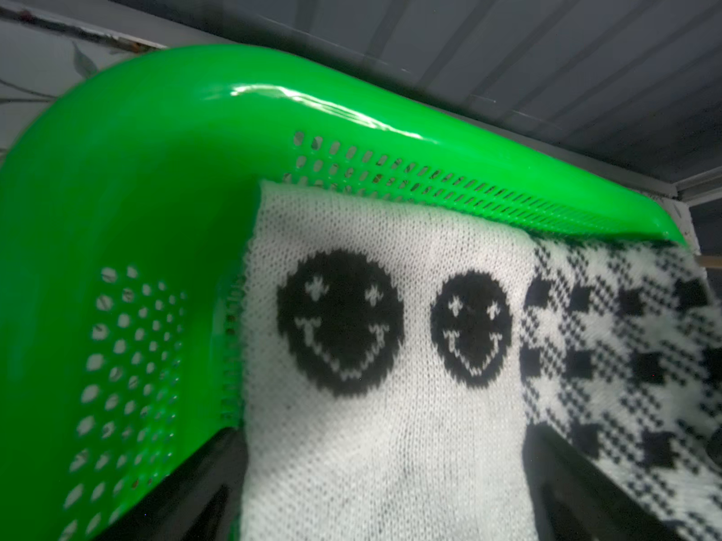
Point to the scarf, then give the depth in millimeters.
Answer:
(394, 234), 153 millimeters

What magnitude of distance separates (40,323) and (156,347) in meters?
0.052

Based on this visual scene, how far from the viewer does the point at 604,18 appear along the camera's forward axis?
0.213 meters

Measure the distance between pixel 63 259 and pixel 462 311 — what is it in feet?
0.525

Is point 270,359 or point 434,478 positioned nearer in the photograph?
point 270,359

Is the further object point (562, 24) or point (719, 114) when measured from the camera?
point (719, 114)

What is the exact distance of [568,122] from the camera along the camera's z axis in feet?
1.085

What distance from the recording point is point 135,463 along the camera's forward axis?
10.7 cm

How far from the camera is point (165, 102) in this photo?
3.49 inches

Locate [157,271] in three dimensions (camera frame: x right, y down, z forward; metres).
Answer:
(-0.072, 0.000, 0.114)

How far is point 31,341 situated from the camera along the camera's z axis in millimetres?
68

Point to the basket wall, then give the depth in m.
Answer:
[137, 164], 0.088 m

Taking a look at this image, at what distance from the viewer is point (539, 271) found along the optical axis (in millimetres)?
188

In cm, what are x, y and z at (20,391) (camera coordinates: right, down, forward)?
(-6.8, 2.3, 6.6)

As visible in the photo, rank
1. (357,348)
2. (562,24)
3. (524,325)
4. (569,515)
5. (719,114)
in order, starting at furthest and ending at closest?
(719,114)
(562,24)
(524,325)
(357,348)
(569,515)

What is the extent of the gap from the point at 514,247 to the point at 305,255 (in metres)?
0.129

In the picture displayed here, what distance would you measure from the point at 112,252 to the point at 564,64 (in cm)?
33.9

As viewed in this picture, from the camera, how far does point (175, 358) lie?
0.452ft

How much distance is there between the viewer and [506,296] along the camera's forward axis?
7.15 inches
